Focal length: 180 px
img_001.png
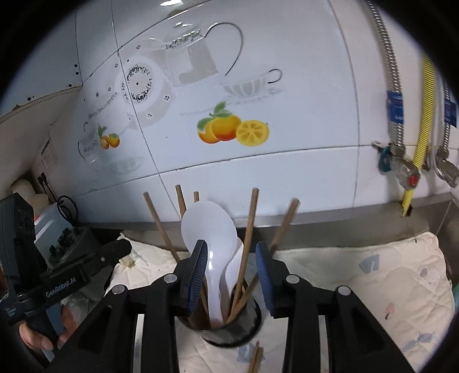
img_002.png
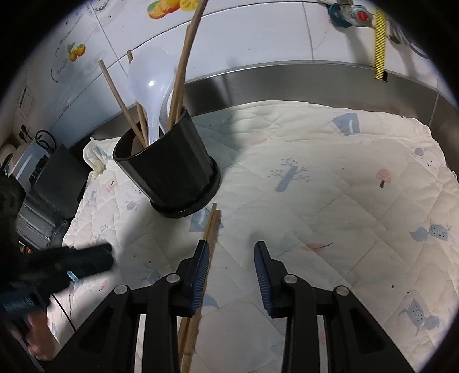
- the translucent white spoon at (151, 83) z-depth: 0.166m
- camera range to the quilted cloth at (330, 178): 0.195m
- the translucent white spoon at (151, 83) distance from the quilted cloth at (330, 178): 0.252m
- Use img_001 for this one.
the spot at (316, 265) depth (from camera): 0.271m
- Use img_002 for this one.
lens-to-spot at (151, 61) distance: 0.155m
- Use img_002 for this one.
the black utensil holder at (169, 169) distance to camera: 0.173m
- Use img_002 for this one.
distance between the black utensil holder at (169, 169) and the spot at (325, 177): 0.184m
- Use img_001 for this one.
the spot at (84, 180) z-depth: 0.358m
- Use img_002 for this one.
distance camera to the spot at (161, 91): 0.173m
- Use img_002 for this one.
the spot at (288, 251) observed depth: 0.166m
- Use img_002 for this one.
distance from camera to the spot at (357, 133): 0.209m
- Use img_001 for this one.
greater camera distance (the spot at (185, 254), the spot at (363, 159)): the spot at (185, 254)
